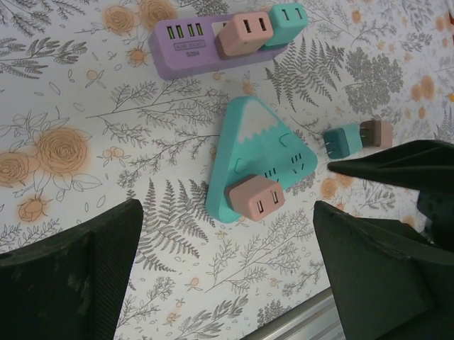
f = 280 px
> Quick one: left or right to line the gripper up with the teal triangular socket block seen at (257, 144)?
Right.
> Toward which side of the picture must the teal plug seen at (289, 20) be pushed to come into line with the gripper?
Left.
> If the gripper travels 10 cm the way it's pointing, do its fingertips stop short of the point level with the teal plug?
Yes.
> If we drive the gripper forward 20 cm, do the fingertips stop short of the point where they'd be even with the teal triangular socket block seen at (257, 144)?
No.
